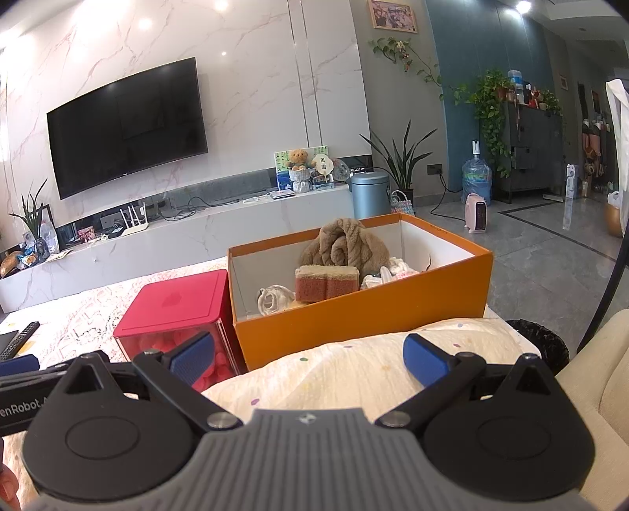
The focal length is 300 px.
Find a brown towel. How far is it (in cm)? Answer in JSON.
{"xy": [344, 242], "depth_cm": 41.6}
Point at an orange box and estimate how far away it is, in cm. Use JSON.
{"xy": [453, 288], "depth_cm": 28.2}
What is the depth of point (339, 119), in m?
1.920
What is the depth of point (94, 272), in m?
1.653
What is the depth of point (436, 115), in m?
2.057
